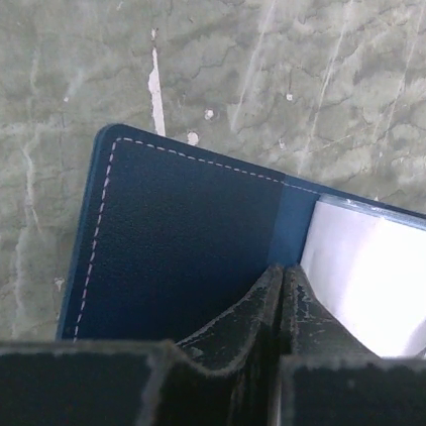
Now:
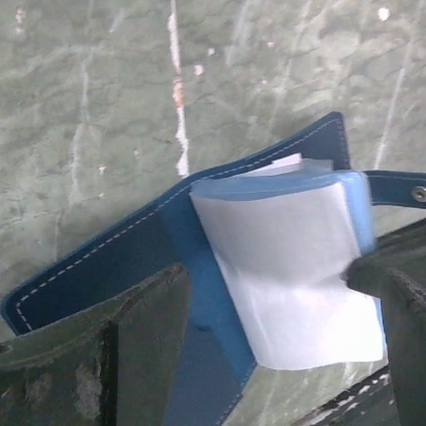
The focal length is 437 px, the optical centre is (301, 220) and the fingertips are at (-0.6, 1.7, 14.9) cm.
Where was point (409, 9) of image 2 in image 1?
out of view
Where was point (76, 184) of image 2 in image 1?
[21, 307]
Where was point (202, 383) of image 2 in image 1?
out of view
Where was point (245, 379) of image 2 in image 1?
out of view
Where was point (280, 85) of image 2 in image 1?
[303, 147]
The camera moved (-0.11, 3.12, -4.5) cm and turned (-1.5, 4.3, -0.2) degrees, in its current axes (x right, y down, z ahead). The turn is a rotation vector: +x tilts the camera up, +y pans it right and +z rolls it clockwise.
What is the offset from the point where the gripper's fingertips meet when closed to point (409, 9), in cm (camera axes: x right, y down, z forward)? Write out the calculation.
Match in image 1: out of view, so can't triangulate
Depth: about 23.7 cm
Right of the camera: about 5.9 cm
Down from the camera: about -11.6 cm
Offset = (right, down, depth) - fingertips = (5.9, -11.6, 23.7) - (-0.6, 1.7, 14.9) = (6.5, -13.3, 8.8) cm
Between the fingers? no
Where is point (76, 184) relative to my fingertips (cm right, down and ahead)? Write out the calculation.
Match in image 1: (21, 307)
Lens distortion: small
Corrected for the turn = (21, 307) rotated by (1.5, -4.3, 0.2) degrees = (-26, 298)
Parallax in y = 298 - 184 = 114 px
Pixels from centre = 298 - 220 = 78 px
Depth = (focal length * move down - pixels from centre * move ahead) / parallax = (437 * 3.12 - 78 * (-4.5)) / 114 = (1363.44 - (-351)) / 114 = 1714.44 / 114 = 15.0 cm
Right of the camera = (x - centre x) * depth / focal length = (76 - 301) * 15.0 / 437 = -7.7 cm
Down from the camera = (y - centre y) * depth / focal length = (184 - 220) * 15.0 / 437 = -1.2 cm
Offset = (right, down, depth) - fingertips = (-7.7, -1.2, 15.0) - (-0.6, 1.7, 14.9) = (-7.1, -2.9, 0.1) cm
Between the fingers? no
